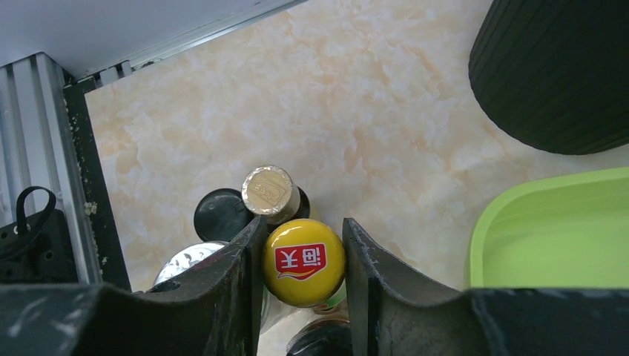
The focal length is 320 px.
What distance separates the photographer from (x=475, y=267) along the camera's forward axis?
0.22 meters

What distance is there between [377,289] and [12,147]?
464 millimetres

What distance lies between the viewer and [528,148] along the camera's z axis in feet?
1.05

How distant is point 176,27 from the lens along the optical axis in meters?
0.44

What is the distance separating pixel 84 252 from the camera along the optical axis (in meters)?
0.32

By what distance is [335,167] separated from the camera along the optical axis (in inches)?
12.96

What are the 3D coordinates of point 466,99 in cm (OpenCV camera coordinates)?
(16.2, -8.7, 34.1)

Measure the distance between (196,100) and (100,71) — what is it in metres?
0.16

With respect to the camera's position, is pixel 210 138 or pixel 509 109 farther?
pixel 210 138

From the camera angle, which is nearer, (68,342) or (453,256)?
(68,342)

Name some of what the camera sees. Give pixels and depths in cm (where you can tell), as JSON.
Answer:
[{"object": "yellow-capped bottle", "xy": [304, 261], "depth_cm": 11.8}, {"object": "black-lidded jar", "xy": [219, 213], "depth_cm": 21.5}, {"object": "gold-foil-capped bottle", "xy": [269, 189], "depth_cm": 16.8}, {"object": "silver-lidded jar", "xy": [185, 259]}]

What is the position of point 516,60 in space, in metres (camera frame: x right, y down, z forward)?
(0.167, -0.099, 0.262)

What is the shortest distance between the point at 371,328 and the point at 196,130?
1.070 feet

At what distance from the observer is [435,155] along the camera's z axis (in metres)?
0.33

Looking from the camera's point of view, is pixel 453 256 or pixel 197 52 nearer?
pixel 453 256

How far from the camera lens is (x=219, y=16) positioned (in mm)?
460

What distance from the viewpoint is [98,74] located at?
1.343ft

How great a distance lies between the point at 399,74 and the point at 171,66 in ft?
0.88
